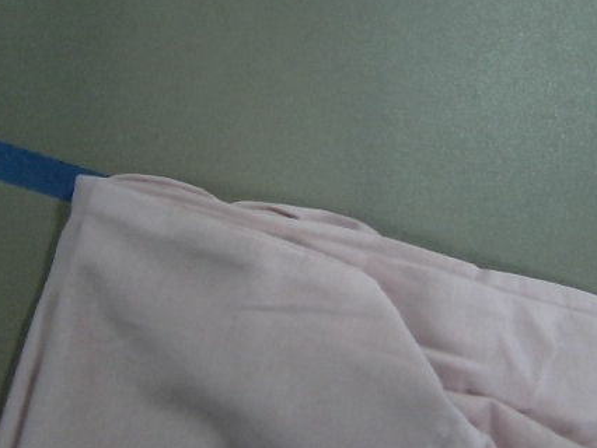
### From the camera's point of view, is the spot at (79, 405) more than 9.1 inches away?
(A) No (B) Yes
A

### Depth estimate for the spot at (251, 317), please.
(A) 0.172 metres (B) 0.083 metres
A

